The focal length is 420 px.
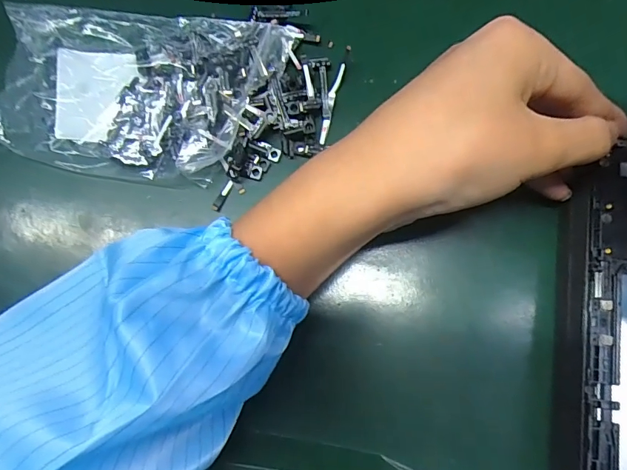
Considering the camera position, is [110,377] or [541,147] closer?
[110,377]

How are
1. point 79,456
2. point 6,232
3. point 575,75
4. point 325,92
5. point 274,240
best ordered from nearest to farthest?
point 79,456, point 274,240, point 575,75, point 325,92, point 6,232

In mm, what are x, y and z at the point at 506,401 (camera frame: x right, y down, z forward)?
(95, 81, 198)

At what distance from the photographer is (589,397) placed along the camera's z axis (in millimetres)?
175

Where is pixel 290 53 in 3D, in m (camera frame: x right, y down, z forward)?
(-0.012, -0.096, 0.231)

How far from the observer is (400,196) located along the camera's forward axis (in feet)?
0.483

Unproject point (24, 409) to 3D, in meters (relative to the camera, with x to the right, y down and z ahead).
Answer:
(-0.083, 0.050, 0.122)

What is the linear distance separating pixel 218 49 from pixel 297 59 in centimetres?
4.2

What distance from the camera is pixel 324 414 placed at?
202mm

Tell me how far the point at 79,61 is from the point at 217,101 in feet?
0.260

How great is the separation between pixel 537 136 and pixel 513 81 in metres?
0.023

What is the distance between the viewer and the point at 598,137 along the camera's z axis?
171 mm

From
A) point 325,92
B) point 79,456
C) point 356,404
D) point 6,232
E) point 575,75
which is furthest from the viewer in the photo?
point 6,232

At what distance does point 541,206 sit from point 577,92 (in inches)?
2.43

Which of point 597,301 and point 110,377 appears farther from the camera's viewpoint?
point 597,301

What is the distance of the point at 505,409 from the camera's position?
0.198m

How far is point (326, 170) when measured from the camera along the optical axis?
0.484 ft

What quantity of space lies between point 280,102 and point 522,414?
0.647 feet

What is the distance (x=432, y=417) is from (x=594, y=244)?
11.1 centimetres

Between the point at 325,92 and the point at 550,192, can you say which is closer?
the point at 550,192

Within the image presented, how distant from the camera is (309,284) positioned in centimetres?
16.5

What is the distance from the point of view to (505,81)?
157mm

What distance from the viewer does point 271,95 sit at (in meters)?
0.223
